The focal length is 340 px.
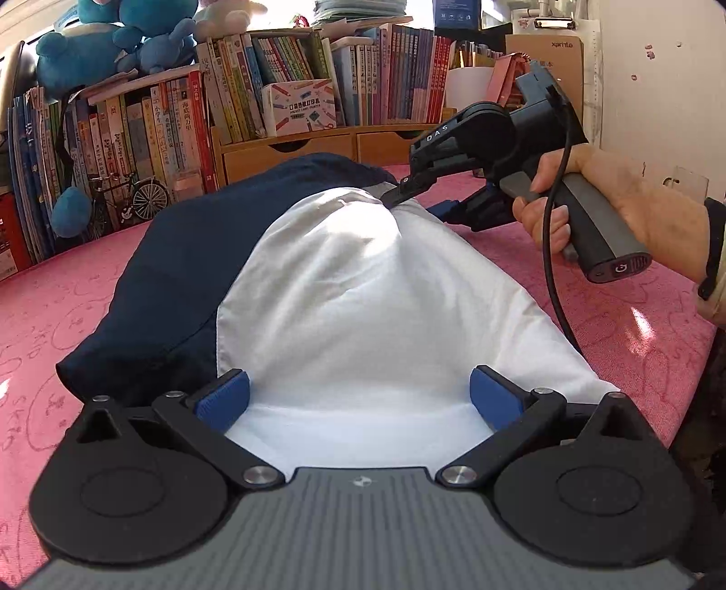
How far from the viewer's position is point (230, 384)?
4.75 inches

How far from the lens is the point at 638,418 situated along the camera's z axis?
0.067 meters

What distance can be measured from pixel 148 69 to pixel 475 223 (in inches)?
22.02

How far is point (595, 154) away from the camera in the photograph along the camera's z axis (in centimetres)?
17.3

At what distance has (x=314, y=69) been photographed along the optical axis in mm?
553

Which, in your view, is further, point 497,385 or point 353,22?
point 353,22

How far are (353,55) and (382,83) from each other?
8.3 cm

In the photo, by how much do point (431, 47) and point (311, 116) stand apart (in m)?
0.339

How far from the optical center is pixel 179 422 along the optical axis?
0.247ft

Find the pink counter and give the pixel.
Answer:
(68,290)

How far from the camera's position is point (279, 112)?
49.3cm

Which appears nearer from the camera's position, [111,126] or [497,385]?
[497,385]

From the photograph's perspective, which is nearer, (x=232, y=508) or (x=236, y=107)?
(x=232, y=508)

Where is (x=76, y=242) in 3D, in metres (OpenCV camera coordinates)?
(-0.457, -0.084, 0.396)

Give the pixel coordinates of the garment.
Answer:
[344, 282]

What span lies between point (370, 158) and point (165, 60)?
0.423 m

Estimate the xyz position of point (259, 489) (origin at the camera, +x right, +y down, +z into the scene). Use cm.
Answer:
(-2.0, 3.8, 5.6)

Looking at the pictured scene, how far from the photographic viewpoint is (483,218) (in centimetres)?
29.9

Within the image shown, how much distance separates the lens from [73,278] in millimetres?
297

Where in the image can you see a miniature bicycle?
(132, 199)
